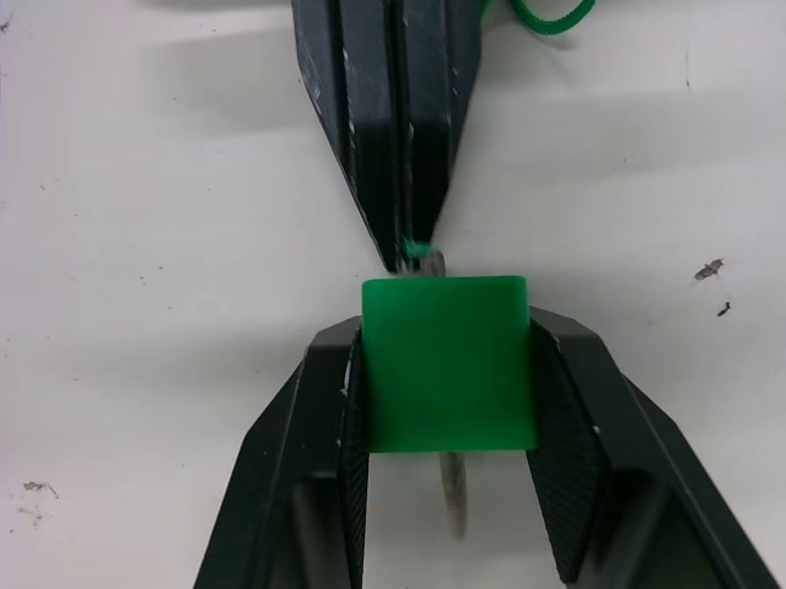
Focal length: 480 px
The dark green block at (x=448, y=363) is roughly twenty-seven millimetres across.
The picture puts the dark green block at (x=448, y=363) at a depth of seventy-nine millimetres.
